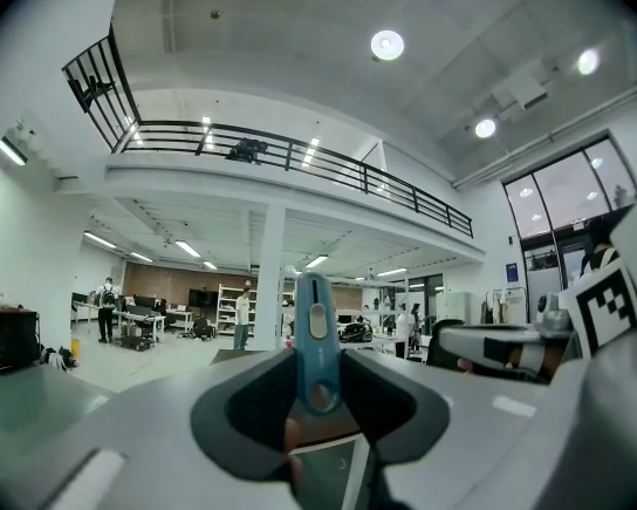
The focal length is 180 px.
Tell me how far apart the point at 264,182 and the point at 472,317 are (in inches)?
225.33

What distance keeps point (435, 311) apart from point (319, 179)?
213.95 inches

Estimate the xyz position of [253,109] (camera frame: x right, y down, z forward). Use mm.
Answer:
(-1716, -3912, 3875)

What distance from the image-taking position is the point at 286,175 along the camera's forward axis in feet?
6.449

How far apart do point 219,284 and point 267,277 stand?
480.3 centimetres

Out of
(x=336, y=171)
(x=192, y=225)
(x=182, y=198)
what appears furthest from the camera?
(x=192, y=225)

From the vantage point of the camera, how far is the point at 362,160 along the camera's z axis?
13.830ft

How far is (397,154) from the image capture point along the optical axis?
362.0 centimetres

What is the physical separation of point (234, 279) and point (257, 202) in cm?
465.7

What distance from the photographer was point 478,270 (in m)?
3.853

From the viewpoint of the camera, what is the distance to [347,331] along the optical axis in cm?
218.1

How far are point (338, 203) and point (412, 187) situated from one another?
2.040 m

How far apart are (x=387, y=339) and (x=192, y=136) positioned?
4.014 metres

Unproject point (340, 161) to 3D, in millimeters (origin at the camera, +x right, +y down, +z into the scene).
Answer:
(371, -1625, 2875)

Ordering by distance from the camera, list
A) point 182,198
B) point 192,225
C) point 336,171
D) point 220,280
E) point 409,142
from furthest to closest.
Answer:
point 220,280 > point 409,142 > point 192,225 > point 336,171 > point 182,198

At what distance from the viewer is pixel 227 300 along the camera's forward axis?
544.8cm

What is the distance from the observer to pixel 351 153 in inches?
191.88

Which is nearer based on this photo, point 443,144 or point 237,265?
point 443,144

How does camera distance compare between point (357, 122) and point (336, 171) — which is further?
point (357, 122)

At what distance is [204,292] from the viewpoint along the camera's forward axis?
5249 mm

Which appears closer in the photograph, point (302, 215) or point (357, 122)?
point (302, 215)

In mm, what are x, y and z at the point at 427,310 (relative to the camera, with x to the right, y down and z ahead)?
(3661, 1799, 5175)

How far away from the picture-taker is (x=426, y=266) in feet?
17.348
